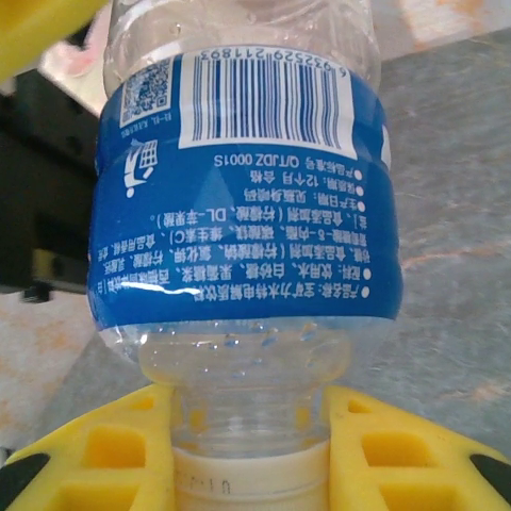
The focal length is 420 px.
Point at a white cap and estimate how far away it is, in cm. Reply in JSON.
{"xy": [290, 481], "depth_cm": 5.7}
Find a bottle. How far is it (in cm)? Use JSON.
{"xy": [245, 265], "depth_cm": 6.7}
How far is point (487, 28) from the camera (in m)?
0.42
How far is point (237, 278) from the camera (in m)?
0.07
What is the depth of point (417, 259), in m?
0.32
